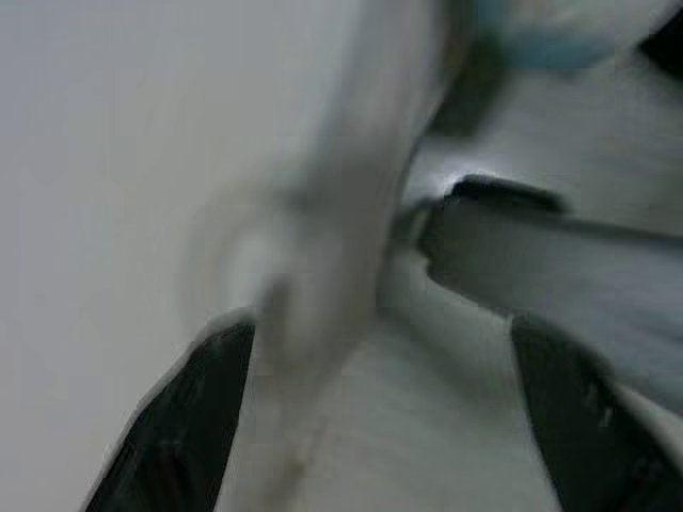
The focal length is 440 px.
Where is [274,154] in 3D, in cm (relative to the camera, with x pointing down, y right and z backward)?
(-3.8, -2.5, -16.2)

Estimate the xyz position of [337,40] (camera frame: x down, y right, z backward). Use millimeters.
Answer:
(-79, -2, -158)

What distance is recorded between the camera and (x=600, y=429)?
71 mm

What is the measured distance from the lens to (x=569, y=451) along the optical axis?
0.082 m

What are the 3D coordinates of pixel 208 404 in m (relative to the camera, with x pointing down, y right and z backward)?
(0.028, -0.025, -0.082)

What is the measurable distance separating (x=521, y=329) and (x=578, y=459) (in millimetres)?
33

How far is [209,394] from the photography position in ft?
0.272

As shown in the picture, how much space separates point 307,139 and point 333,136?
0.040 ft

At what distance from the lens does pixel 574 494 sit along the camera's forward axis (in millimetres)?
80

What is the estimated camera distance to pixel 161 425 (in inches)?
2.79

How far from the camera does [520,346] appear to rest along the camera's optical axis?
10.6 cm

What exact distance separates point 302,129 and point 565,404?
12.6 cm

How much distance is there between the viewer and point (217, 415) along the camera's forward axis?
8.6 centimetres

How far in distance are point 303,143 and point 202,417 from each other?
0.114 m

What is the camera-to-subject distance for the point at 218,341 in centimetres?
9.4

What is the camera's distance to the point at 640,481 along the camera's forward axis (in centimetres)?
6.4
